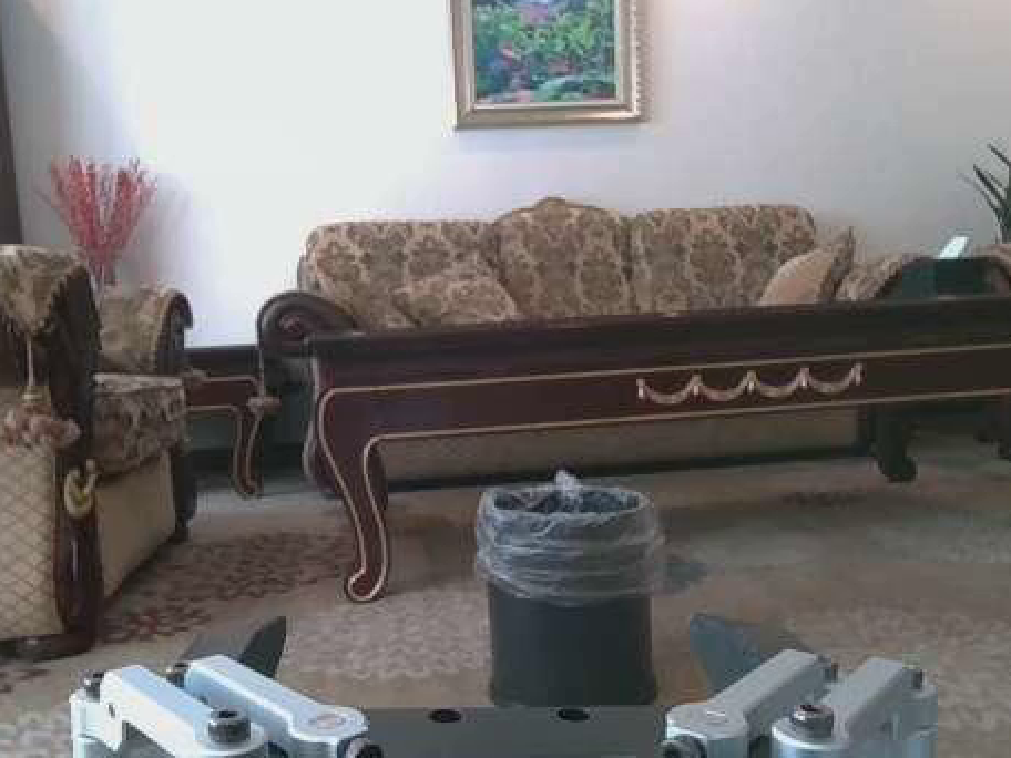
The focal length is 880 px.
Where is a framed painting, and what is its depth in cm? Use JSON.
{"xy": [544, 45], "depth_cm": 358.5}
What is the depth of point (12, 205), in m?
3.406
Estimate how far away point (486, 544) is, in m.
1.122
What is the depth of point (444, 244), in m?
3.343
